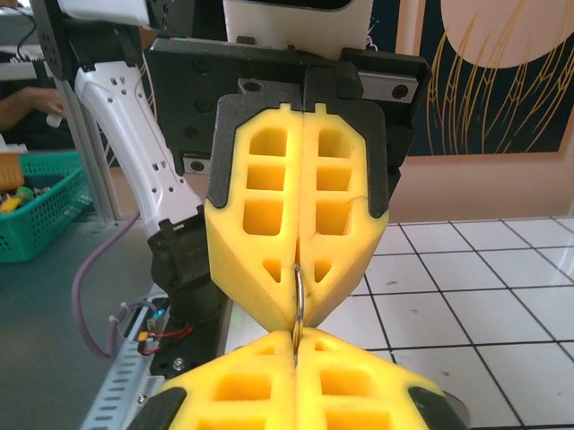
Which has more distance from the camera: the point at (154, 337) or the point at (452, 130)?
A. the point at (154, 337)
B. the point at (452, 130)
B. the point at (452, 130)
Which one is deeper in the image, the point at (378, 209) or the point at (456, 330)?
A. the point at (378, 209)
B. the point at (456, 330)
B. the point at (456, 330)
Quick one: depth of the point at (110, 163)?
A. 42 cm
B. 70 cm
B. 70 cm
